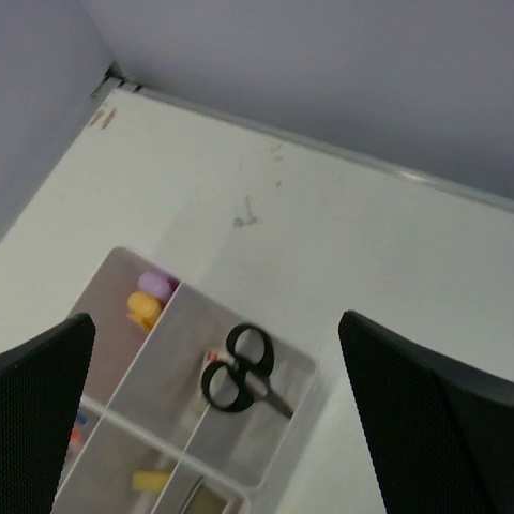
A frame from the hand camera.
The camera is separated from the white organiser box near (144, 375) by 11.0 in.
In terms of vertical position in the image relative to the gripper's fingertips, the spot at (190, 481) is further down.
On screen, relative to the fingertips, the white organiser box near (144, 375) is lower.
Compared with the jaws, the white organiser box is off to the left.
